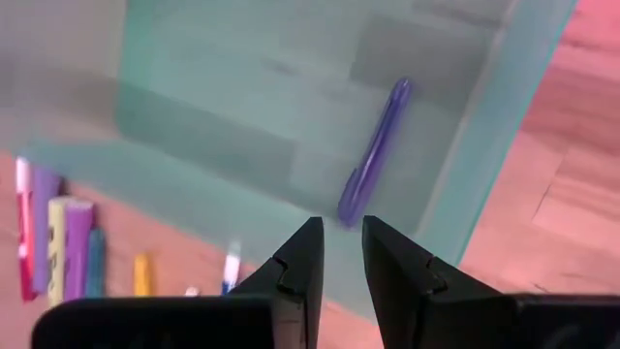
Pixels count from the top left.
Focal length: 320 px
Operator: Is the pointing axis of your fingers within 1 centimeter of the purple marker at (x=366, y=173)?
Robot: No
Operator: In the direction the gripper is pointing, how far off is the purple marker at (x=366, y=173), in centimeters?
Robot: Approx. 8 centimeters
